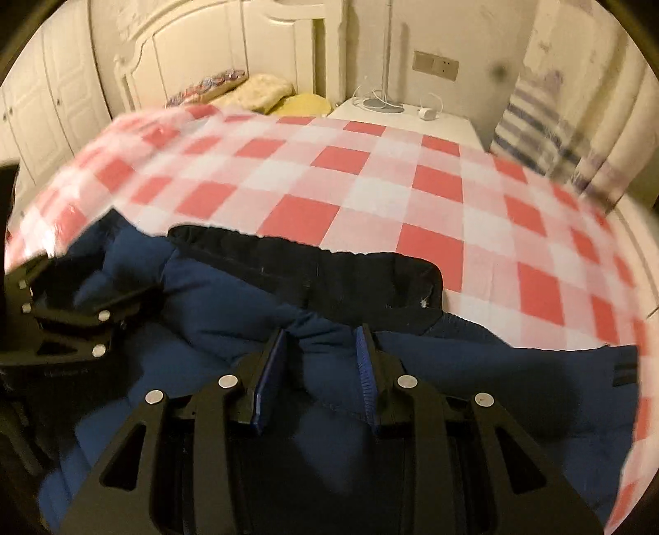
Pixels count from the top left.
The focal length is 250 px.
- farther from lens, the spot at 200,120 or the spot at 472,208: the spot at 200,120
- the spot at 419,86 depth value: 71.0 cm
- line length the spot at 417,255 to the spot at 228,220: 16.4 cm
